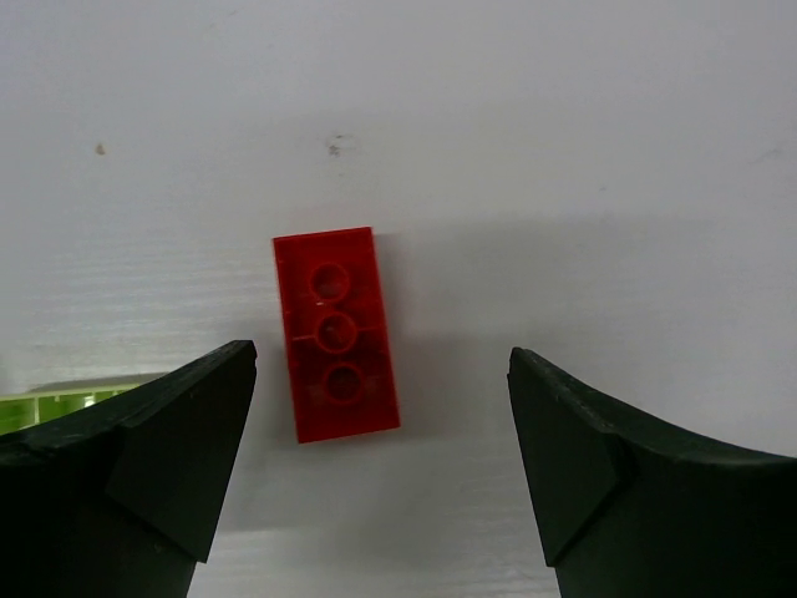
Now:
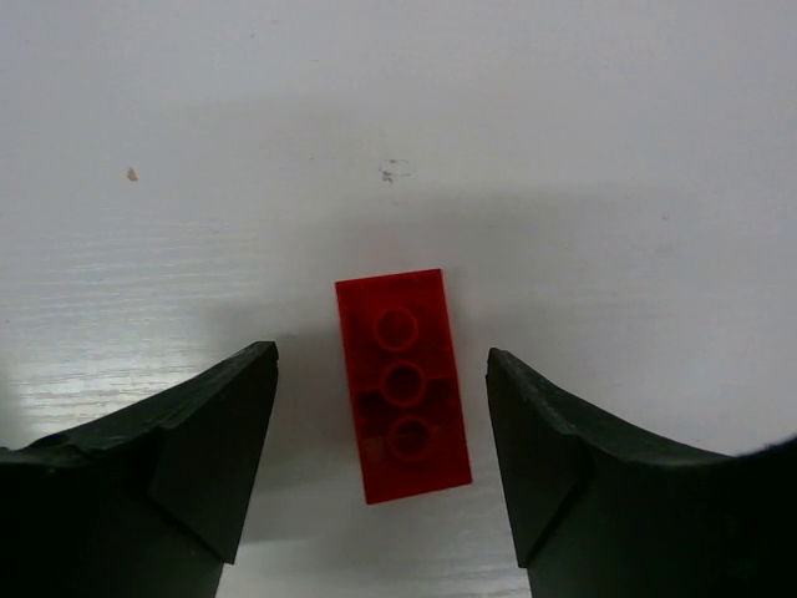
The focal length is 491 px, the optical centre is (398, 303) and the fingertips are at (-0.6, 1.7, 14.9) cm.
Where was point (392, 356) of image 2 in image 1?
[325, 307]
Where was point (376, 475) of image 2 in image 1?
[309, 417]
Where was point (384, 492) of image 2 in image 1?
[316, 433]
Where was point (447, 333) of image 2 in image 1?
[377, 288]
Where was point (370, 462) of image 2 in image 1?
[303, 405]
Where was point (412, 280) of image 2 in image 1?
[344, 238]
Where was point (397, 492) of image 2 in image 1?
[330, 433]
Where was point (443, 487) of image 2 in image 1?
[373, 430]
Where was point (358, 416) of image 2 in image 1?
[292, 362]
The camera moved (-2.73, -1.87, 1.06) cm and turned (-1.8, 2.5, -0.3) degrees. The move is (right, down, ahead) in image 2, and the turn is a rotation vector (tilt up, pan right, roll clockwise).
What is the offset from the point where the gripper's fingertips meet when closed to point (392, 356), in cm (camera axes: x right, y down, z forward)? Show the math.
Same point in image 1: (325, 307)
Lens distortion: small
Corrected for the turn = (325, 307) rotated by (1.8, -2.5, 0.3) degrees = (303, 291)
Parallax in x = 303 − 392 = -89 px
Pixels from centre = 303 − 398 = -95 px
Depth = (focal length × move right − pixels from centre × move ahead) ÷ parallax = (491 × (-2.73) − (-95) × 1.06) ÷ (-89) = (-1340.43 − (-100.7)) ÷ (-89) = -1239.73 ÷ (-89) = 13.9 cm
Right of the camera = (x − centre x) × depth ÷ focal length = (392 − 398) × 13.9 ÷ 491 = -0.2 cm
Down from the camera = (y − centre y) × depth ÷ focal length = (356 − 303) × 13.9 ÷ 491 = 1.5 cm
From the fingertips = (right, down, depth) − fingertips = (-0.2, 1.5, 13.9) − (-0.6, 1.7, 14.9) = (0.4, -0.2, -1.0) cm
Between the fingers? yes
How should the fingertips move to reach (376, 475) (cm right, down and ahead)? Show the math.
Same point in image 1: (309, 417)
Lens distortion: small
Corrected for the turn = (309, 417) rotated by (1.8, -2.5, 0.3) degrees = (287, 401)
Parallax in x = 287 − 376 = -89 px
Pixels from centre = 287 − 398 = -111 px
Depth = (focal length × move right − pixels from centre × move ahead) ÷ parallax = (491 × (-2.73) − (-111) × 1.06) ÷ (-89) = (-1340.43 − (-117.66)) ÷ (-89) = -1222.77 ÷ (-89) = 13.7 cm
Right of the camera = (x − centre x) × depth ÷ focal length = (376 − 398) × 13.7 ÷ 491 = -0.6 cm
Down from the camera = (y − centre y) × depth ÷ focal length = (475 − 303) × 13.7 ÷ 491 = 4.8 cm
From the fingertips = (right, down, depth) − fingertips = (-0.6, 4.8, 13.7) − (-0.6, 1.7, 14.9) = (0.0, 3.1, -1.2) cm
Between the fingers? maybe
